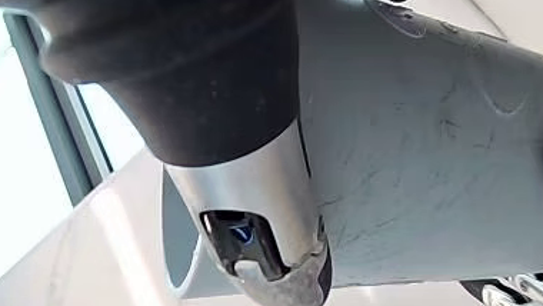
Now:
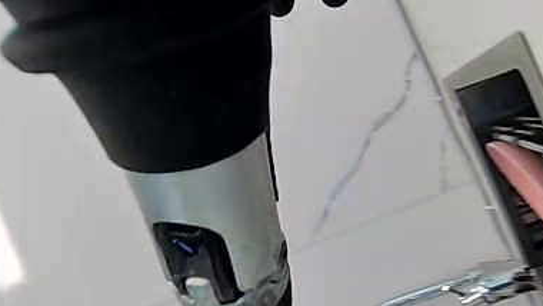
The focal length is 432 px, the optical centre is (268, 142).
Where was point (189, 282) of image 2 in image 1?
on the gripper
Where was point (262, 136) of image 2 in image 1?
on the gripper
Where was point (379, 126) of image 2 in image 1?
out of view
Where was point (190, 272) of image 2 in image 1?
on the gripper
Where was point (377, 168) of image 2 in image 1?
out of view
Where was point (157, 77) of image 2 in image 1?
on the gripper
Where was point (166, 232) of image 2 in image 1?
on the gripper
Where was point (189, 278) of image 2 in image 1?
on the gripper
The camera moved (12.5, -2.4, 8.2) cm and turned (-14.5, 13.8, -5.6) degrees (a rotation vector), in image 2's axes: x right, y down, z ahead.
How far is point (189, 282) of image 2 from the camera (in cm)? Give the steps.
Match in image 1: it moves with the camera, so can't triangulate
Depth: about 8.1 cm
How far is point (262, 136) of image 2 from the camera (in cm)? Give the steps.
Match in image 1: it moves with the camera, so can't triangulate
Depth: about 7.7 cm
